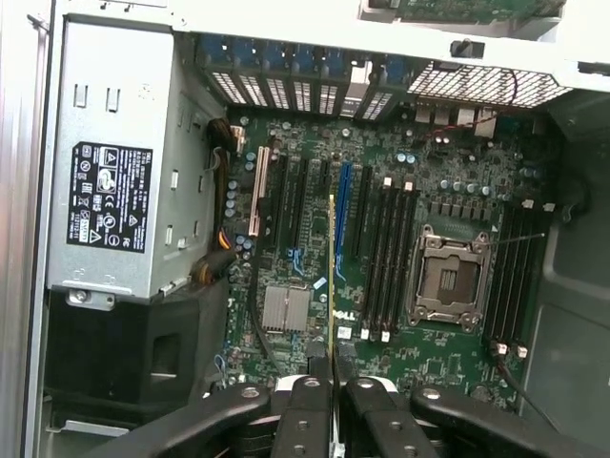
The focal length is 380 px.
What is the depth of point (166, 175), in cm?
24.1
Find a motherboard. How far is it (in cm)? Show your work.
Pixel: (431, 231)
Edge pixels: (225, 235), (540, 264)
Span in the image = sqrt((540 - 225)**2 + (264 - 235)**2) = 316 px
True span ~ 31.1 cm
Depth = focal length * true span / span in the image = 380 * 31.1 / 316 = 37.4 cm
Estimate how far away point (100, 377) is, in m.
0.237
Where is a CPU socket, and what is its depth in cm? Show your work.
Pixel: (450, 269)
Edge pixels: (442, 321), (454, 239)
Span in the image = sqrt((454 - 442)**2 + (321 - 239)**2) = 83 px
True span ~ 8.2 cm
Depth = focal length * true span / span in the image = 380 * 8.2 / 83 = 37.5 cm
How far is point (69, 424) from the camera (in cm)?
25.3
